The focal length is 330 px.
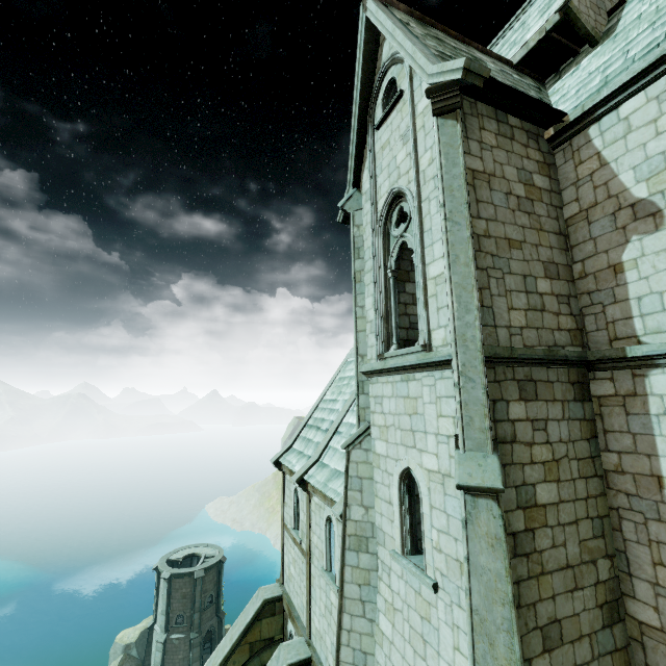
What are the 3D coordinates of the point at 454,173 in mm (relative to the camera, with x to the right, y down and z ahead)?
(2322, -3060, 6379)

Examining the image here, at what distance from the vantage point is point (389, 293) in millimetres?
8602

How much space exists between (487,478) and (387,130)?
28.3ft

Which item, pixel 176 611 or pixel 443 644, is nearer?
pixel 443 644

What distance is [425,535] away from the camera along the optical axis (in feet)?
21.8

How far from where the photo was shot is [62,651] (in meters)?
54.9

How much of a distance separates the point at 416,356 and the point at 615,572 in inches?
211

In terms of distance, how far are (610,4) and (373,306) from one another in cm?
1293

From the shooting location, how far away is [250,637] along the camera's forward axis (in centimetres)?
1461

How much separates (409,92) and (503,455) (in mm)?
8211

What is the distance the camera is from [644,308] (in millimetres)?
6090

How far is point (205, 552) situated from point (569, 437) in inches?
1766

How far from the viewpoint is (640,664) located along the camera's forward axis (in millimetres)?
5832

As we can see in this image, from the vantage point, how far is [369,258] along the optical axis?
30.8 ft

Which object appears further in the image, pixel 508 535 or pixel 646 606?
pixel 646 606

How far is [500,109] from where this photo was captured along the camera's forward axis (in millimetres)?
7336

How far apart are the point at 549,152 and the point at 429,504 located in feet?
27.5

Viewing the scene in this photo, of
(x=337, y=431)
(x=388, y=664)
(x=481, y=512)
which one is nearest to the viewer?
(x=481, y=512)

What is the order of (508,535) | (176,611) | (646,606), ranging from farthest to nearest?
(176,611)
(646,606)
(508,535)

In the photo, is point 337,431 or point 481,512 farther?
point 337,431

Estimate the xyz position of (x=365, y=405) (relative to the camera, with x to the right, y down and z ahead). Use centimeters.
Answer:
(89, 196, 901)

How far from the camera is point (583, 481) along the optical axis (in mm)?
6270

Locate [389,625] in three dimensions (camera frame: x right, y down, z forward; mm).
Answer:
(1275, 6587, 7488)
